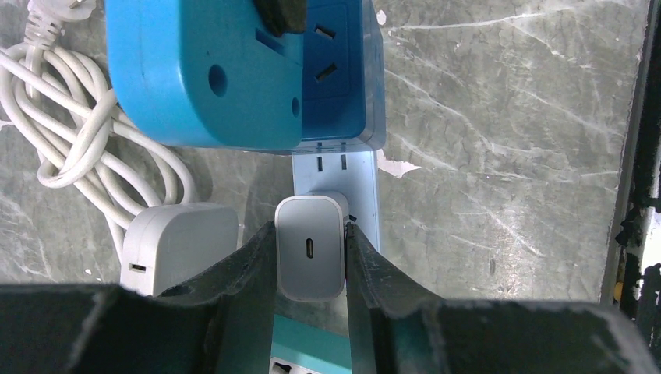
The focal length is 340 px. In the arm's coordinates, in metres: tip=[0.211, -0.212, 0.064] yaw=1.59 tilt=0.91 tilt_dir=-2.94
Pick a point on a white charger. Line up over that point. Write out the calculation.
White charger: at (309, 252)
Where the gripper would land: (315, 228)
Gap right in the picture ≈ 0.003 m
Gap up in the picture ≈ -0.007 m
Picture right, in the arm's axes = (cos(yaw), sin(yaw)) = (cos(1.59), sin(1.59)) = (-0.019, 1.000)
Picture up, in the arm's axes = (-sin(yaw), cos(yaw)) = (-1.000, -0.019)
Move = gap right × picture right + gap up × picture up = 0.003 × (-0.019, 1.000) + (-0.007) × (-1.000, -0.019) = (0.007, 0.003) m
Goal = tip + move = (0.211, -0.212) + (0.007, 0.003) = (0.218, -0.209) m
Length of the move = √(0.007² + 0.003²) = 0.008 m
Lined up already (within 0.02 m)? 0.008 < 0.02, so yes
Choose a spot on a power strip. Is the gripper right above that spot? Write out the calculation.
Power strip: at (335, 165)
Where the gripper would land: (315, 228)
Gap right in the picture ≈ 0.004 m
Gap up in the picture ≈ 0.030 m
Picture right, in the arm's axes = (cos(yaw), sin(yaw)) = (cos(1.59), sin(1.59)) = (-0.019, 1.000)
Picture up, in the arm's axes = (-sin(yaw), cos(yaw)) = (-1.000, -0.019)
Move = gap right × picture right + gap up × picture up = 0.004 × (-0.019, 1.000) + 0.030 × (-1.000, -0.019) = (-0.030, 0.003) m
Goal = tip + move = (0.211, -0.212) + (-0.030, 0.003) = (0.181, -0.209) m
Length of the move = √((-0.030)² + 0.003²) = 0.030 m
Lined up (within 0.02 m)? 0.030 ≥ 0.02, so no
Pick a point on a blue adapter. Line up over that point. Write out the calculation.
Blue adapter: at (195, 70)
Where the gripper would land: (315, 228)
Gap right in the picture ≈ 0.004 m
Gap up in the picture ≈ 0.038 m
Picture right, in the arm's axes = (cos(yaw), sin(yaw)) = (cos(1.59), sin(1.59)) = (-0.019, 1.000)
Picture up, in the arm's axes = (-sin(yaw), cos(yaw)) = (-1.000, -0.019)
Move = gap right × picture right + gap up × picture up = 0.004 × (-0.019, 1.000) + 0.038 × (-1.000, -0.019) = (-0.038, 0.003) m
Goal = tip + move = (0.211, -0.212) + (-0.038, 0.003) = (0.173, -0.209) m
Length of the move = √((-0.038)² + 0.003²) = 0.038 m
Lined up already (within 0.02 m)? 0.038 ≥ 0.02, so no
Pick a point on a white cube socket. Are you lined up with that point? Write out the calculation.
White cube socket: at (181, 241)
Where the gripper would land: (315, 228)
Gap right in the picture ≈ -0.055 m
Gap up in the picture ≈ -0.006 m
Picture right, in the arm's axes = (cos(yaw), sin(yaw)) = (cos(1.59), sin(1.59)) = (-0.019, 1.000)
Picture up, in the arm's axes = (-sin(yaw), cos(yaw)) = (-1.000, -0.019)
Move = gap right × picture right + gap up × picture up = -0.055 × (-0.019, 1.000) + (-0.006) × (-1.000, -0.019) = (0.007, -0.055) m
Goal = tip + move = (0.211, -0.212) + (0.007, -0.055) = (0.218, -0.267) m
Length of the move = √(0.007² + (-0.055)²) = 0.055 m
Lined up (within 0.02 m)? 0.055 ≥ 0.02, so no
